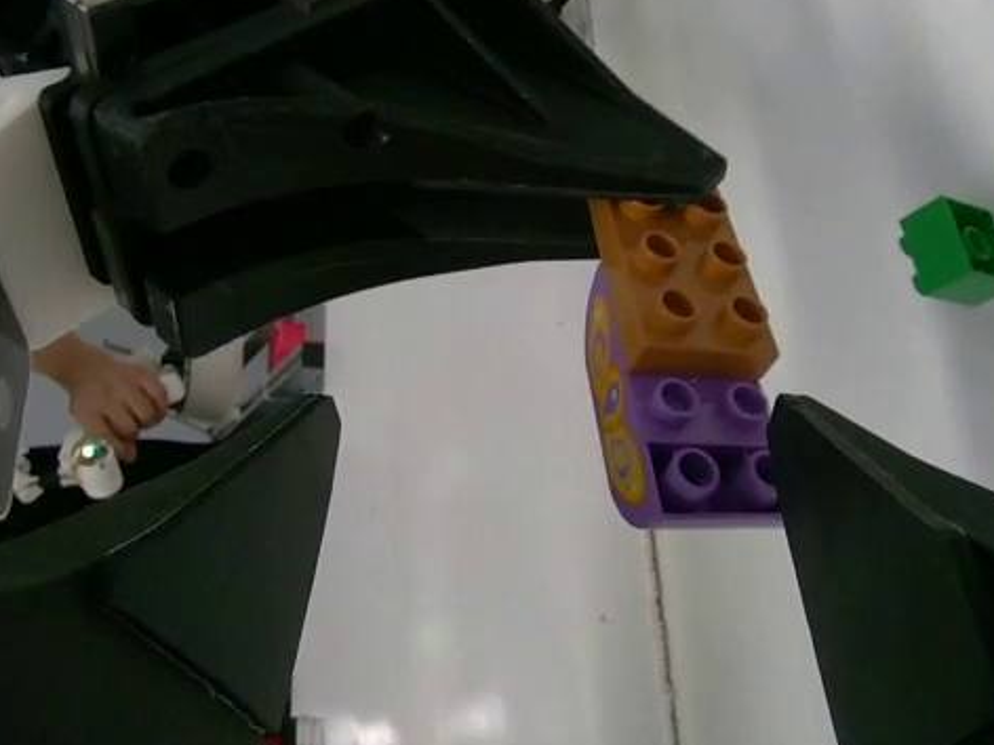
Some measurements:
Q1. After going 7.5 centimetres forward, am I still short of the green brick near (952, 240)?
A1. Yes

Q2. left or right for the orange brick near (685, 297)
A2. Right

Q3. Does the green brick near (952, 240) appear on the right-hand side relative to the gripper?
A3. Yes

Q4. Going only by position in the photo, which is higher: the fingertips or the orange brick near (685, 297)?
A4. The orange brick near (685, 297)

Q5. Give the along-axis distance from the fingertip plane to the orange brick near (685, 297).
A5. ~0.030 metres

